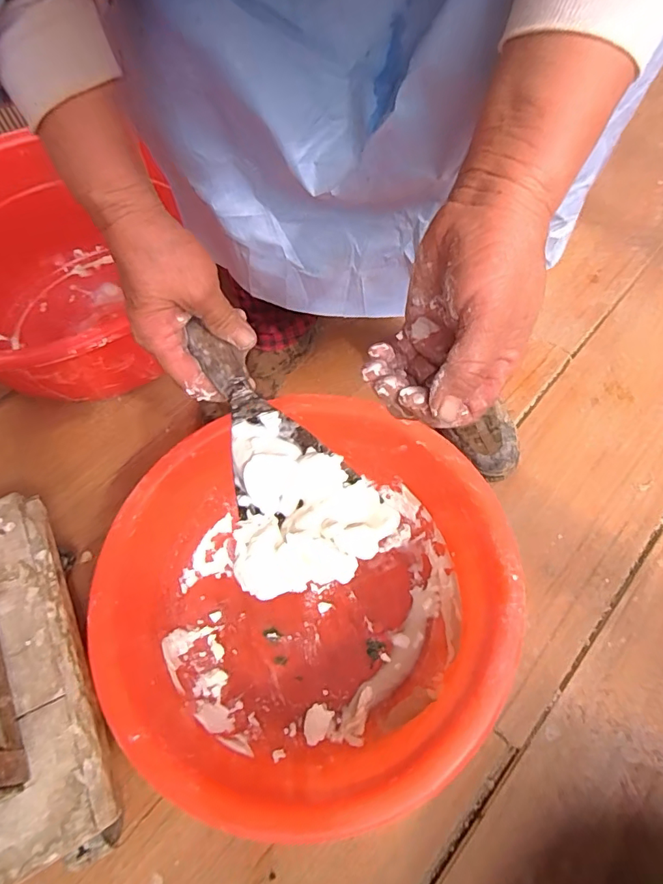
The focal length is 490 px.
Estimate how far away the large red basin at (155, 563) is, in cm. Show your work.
Opposite edges: (304, 394), (304, 843)
True size ≈ 44.5 cm
Apparent size = 843 - 394 = 449 px
Depth = focal length × true size / apparent size = 490 × 44.5 / 449 = 48.6 cm
